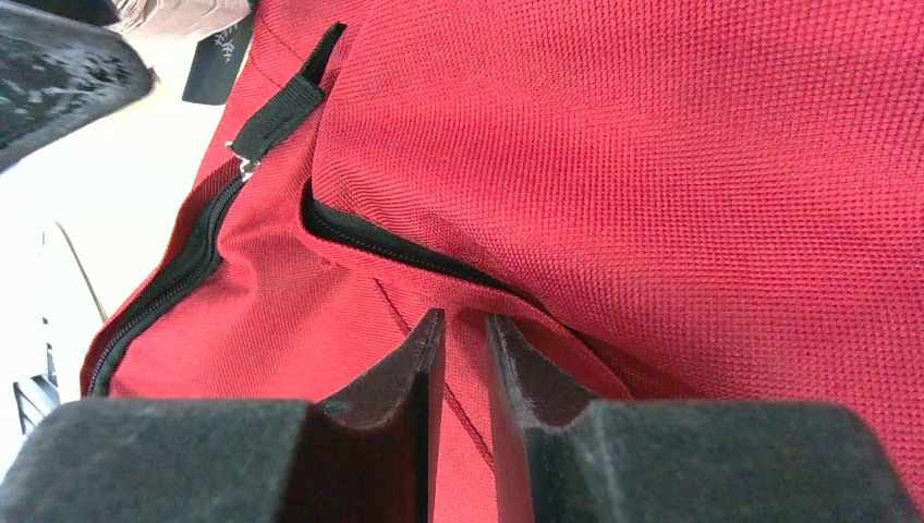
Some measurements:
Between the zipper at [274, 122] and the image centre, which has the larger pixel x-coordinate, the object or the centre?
the centre

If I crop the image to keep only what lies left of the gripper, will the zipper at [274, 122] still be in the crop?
yes

